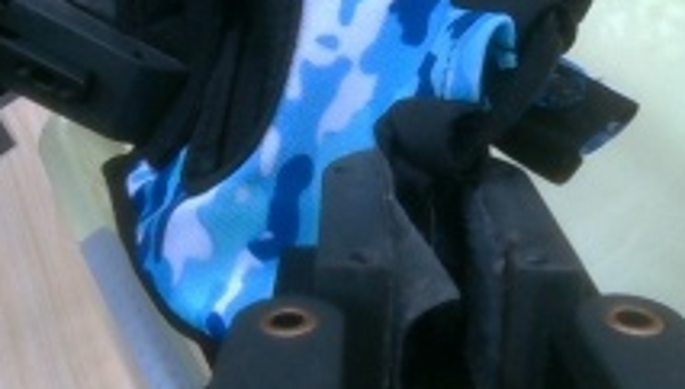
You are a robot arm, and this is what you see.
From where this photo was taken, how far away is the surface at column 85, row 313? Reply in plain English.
The camera is separated from the surface at column 85, row 313 by 310 mm.
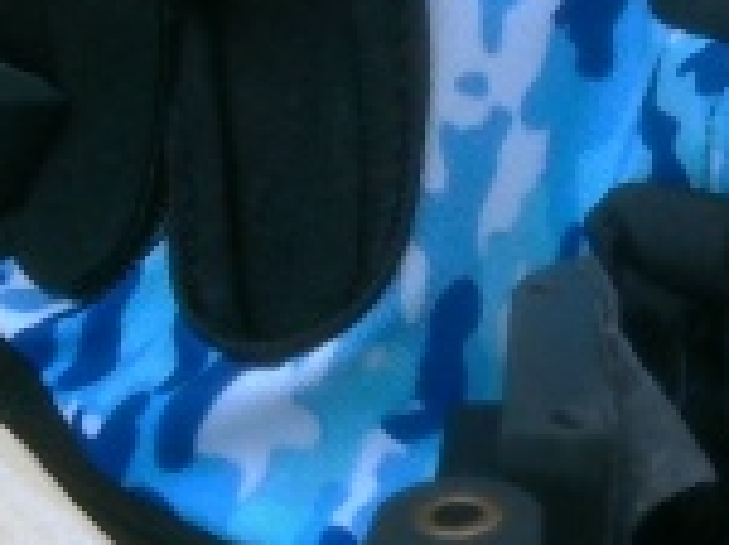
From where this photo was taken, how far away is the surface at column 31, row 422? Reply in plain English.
The camera is separated from the surface at column 31, row 422 by 142 mm.
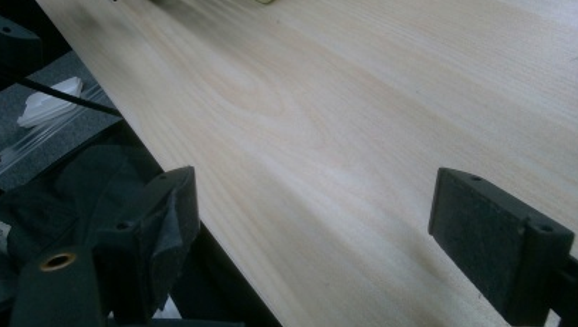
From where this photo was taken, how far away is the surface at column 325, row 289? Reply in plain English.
The camera is separated from the surface at column 325, row 289 by 115 mm.
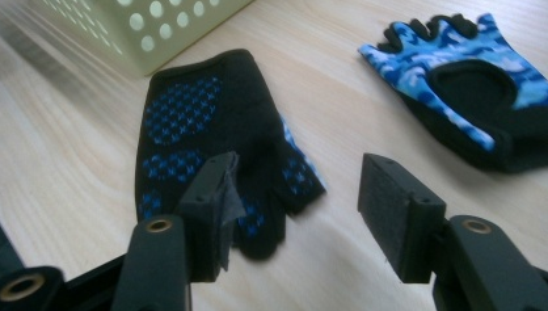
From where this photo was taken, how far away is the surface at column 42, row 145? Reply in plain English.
The camera is separated from the surface at column 42, row 145 by 174 mm.
